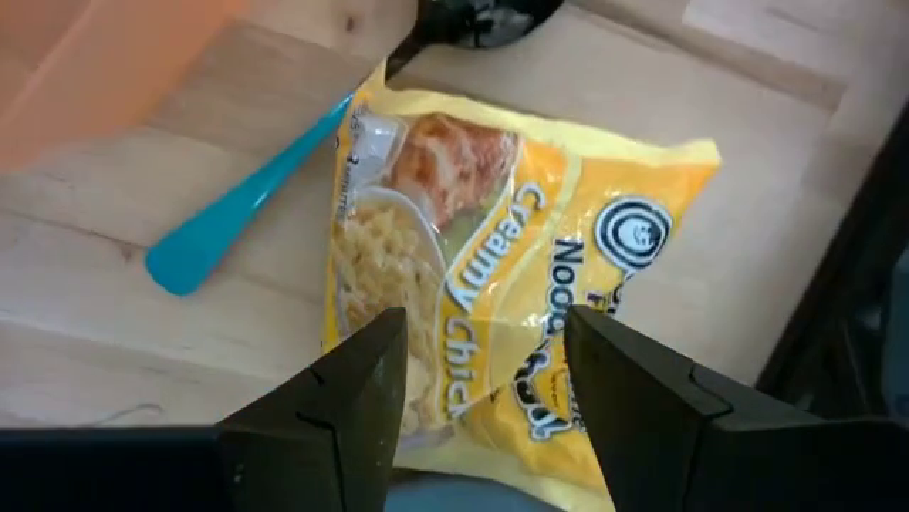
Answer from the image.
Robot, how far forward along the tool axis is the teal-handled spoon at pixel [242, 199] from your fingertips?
67 mm

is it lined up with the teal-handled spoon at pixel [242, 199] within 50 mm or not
no

